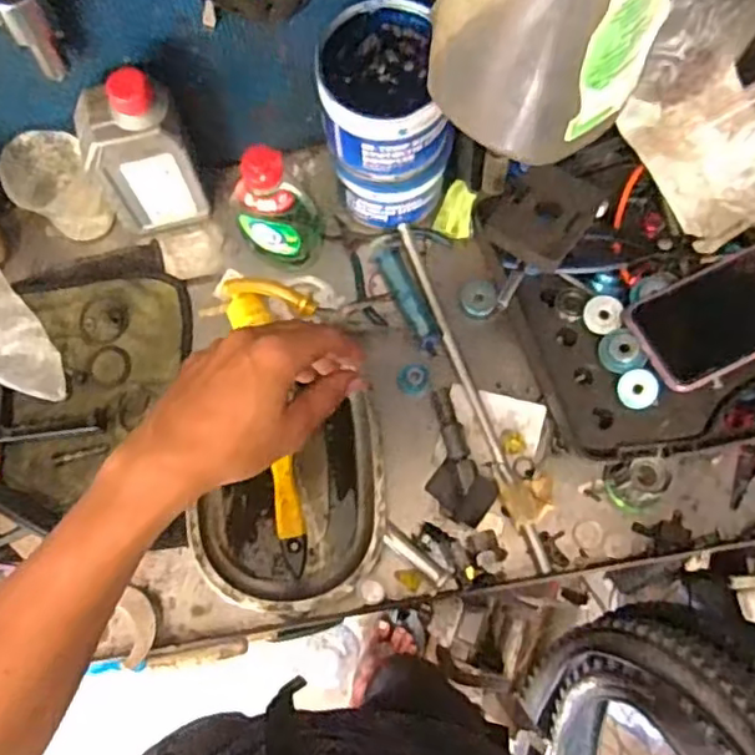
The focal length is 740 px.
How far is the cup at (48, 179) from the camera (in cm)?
65.4
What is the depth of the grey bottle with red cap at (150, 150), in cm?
61.6
